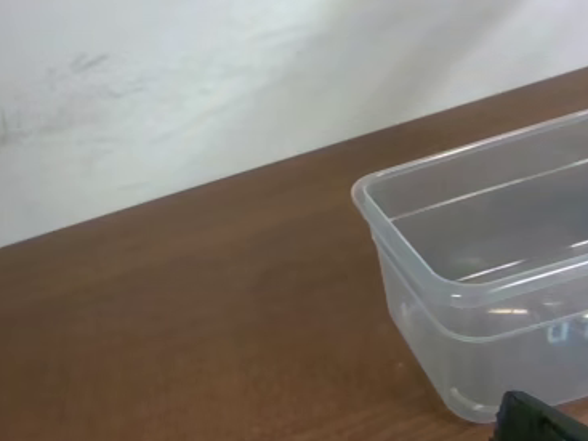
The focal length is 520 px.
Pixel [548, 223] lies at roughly 37.0 centimetres from the camera.
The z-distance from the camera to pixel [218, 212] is 55.7 centimetres.
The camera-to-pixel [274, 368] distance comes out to 34.1 centimetres.
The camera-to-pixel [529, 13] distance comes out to 64.7 centimetres.
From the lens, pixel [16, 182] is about 57.2 centimetres away.
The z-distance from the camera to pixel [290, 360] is 34.4 centimetres.
